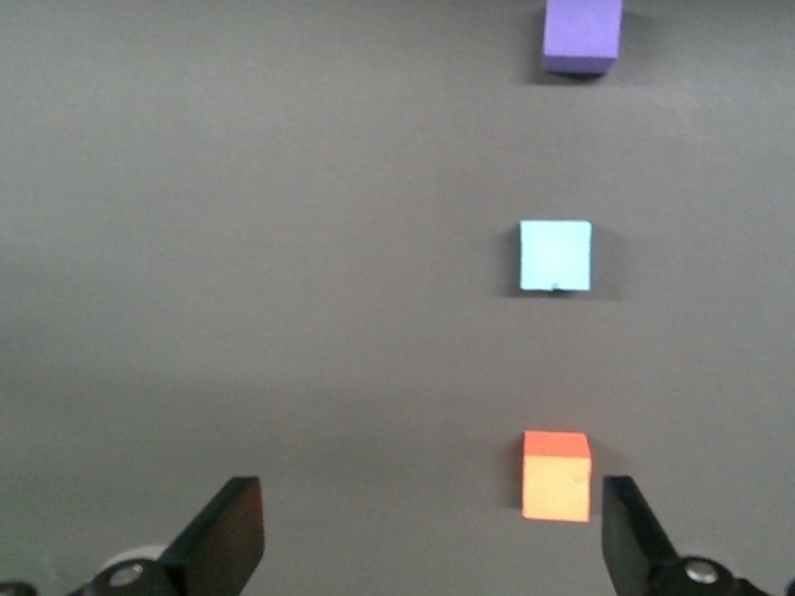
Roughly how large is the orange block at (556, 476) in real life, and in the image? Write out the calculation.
True span ≈ 8.2 cm
Edge pixels: (555, 519), (558, 432)
Span in pixels = √((558 - 555)² + (519 - 432)²) = 87 px
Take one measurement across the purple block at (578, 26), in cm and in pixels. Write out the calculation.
True span ≈ 6.1 cm
Edge pixels: (546, 24), (619, 29)
Span in pixels = √((619 - 546)² + (29 - 24)²) = 73 px
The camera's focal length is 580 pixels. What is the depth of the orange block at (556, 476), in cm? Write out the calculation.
Depth = focal length · true span / span in pixels = 580 · 8.2 / 87 = 54.7 cm
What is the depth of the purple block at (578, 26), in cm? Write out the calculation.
Depth = focal length · true span / span in pixels = 580 · 6.1 / 73 = 48.5 cm
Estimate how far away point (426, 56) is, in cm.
55.8
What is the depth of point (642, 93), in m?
0.54
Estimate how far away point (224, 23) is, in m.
0.58
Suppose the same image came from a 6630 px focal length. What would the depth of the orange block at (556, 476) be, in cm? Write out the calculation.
Depth = focal length · true span / span in pixels = 6630 · 8.2 / 87 = 624.9 cm
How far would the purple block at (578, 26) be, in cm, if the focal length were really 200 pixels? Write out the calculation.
Depth = focal length · true span / span in pixels = 200 · 6.1 / 73 = 16.7 cm
